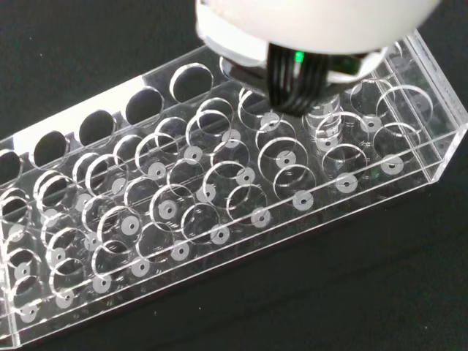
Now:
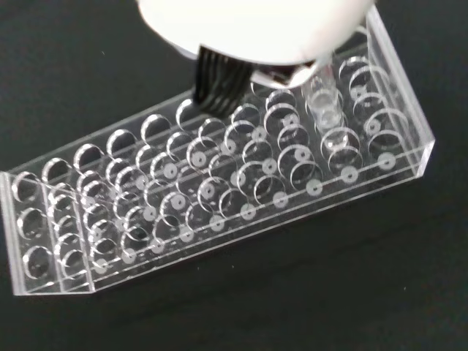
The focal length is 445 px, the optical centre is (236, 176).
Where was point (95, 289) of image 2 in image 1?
[21, 343]
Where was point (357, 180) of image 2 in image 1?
[357, 190]
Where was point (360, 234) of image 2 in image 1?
[363, 257]
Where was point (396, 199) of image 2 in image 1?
[406, 212]
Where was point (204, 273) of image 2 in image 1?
[163, 317]
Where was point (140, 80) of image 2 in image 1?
[80, 75]
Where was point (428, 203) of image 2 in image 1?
[447, 215]
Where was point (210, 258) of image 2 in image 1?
[170, 296]
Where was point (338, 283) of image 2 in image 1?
[338, 323]
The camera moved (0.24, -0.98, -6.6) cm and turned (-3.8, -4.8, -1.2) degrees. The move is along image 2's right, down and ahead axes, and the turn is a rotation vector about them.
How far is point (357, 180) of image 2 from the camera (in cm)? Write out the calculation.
In image 1: (357, 190)
Lens distortion: small
Corrected for the turn = (357, 190) rotated by (3.8, 4.8, 1.2) degrees = (398, 163)
Shift in x = 398 − 357 = 41 px
Pixels from centre = 398 − 236 = 162 px
Depth = (focal length × move right − pixels from centre × move ahead) / shift = (445 × 0.24 − 162 × (-6.6)) / 41 = (106.8 − (-1069.2)) / 41 = 1176 / 41 = 28.7 cm
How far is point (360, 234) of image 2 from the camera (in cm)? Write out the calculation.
In image 1: (363, 257)
Lens distortion: small
Corrected for the turn = (363, 257) rotated by (3.8, 4.8, 1.2) degrees = (401, 232)
Shift in x = 401 − 360 = 41 px
Pixels from centre = 401 − 236 = 165 px
Depth = (focal length × move right − pixels from centre × move ahead) / shift = (445 × 0.24 − 165 × (-6.6)) / 41 = (106.8 − (-1089)) / 41 = 1195.8 / 41 = 29.2 cm
